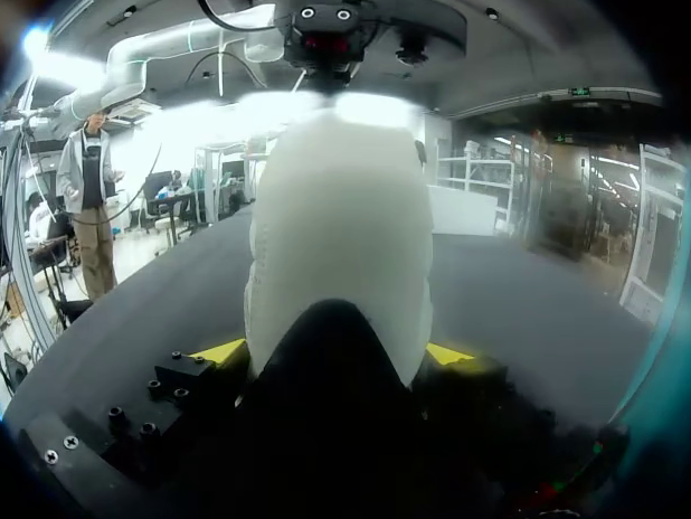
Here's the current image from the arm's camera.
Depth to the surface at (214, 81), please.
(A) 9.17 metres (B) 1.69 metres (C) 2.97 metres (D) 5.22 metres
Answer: (C)
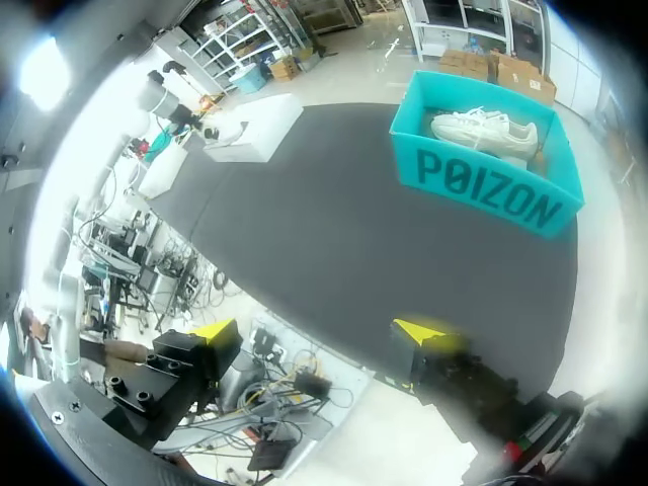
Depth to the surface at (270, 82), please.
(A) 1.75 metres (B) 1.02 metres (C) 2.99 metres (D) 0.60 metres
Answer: (C)
